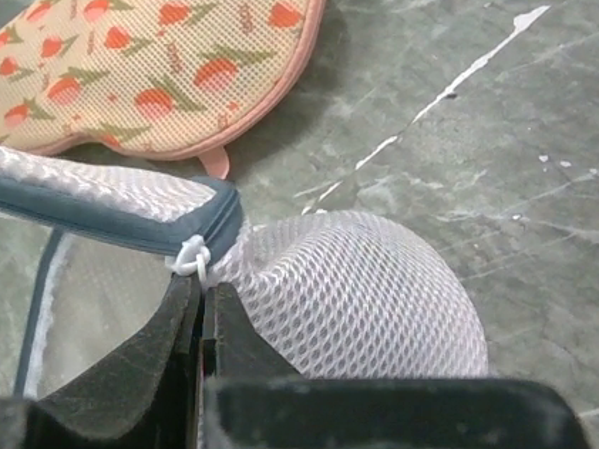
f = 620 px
Let me know the depth of the spot at column 276, row 104. around 413 mm
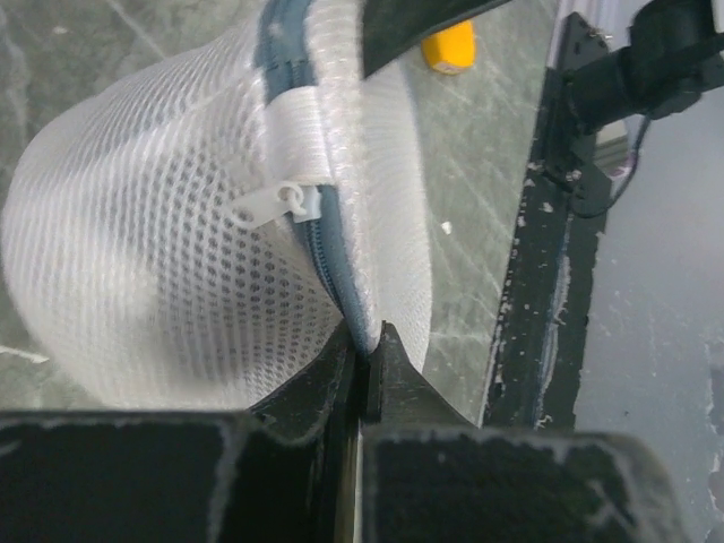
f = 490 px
Let me know the depth of the spot at column 527, row 255. around 432 mm
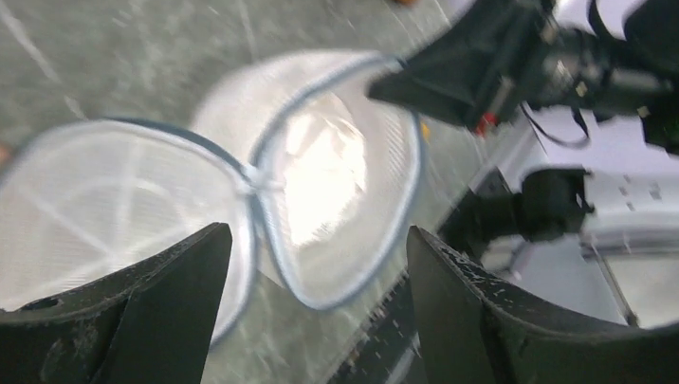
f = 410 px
Let me know the depth of the spot at column 308, row 90. around 272 mm
